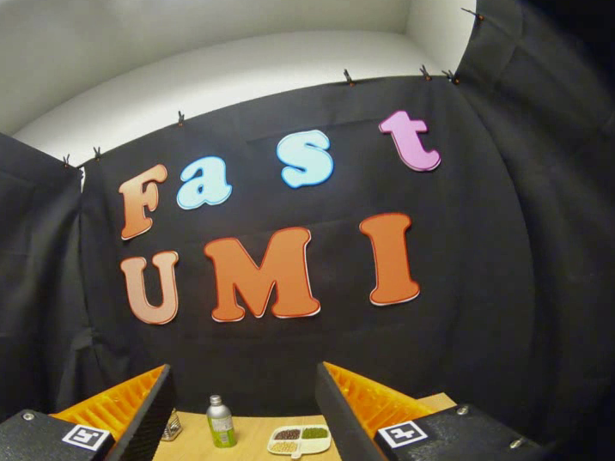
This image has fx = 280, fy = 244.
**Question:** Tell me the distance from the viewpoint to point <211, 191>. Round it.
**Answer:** 96 centimeters

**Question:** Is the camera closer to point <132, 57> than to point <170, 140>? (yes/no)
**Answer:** no

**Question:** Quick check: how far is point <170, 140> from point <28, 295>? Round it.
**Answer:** 100 centimeters

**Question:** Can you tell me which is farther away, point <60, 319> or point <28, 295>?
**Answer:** point <60, 319>

